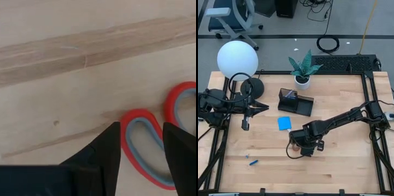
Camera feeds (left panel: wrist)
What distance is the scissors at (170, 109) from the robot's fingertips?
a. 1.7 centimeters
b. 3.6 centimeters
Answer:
b
